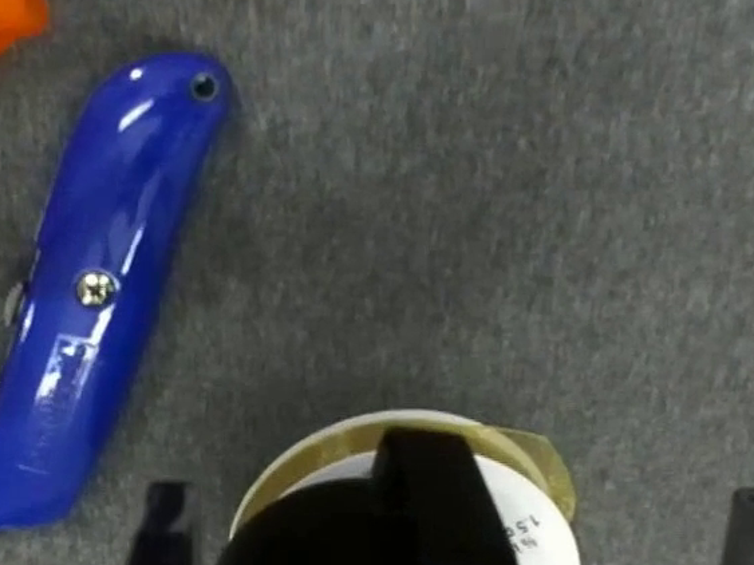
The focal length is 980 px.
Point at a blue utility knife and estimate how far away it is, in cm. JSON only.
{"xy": [154, 111], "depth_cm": 22.2}
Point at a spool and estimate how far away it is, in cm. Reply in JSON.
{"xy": [522, 469], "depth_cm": 27.3}
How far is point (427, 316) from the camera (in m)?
0.262
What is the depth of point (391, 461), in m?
0.205
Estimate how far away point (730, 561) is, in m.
0.160
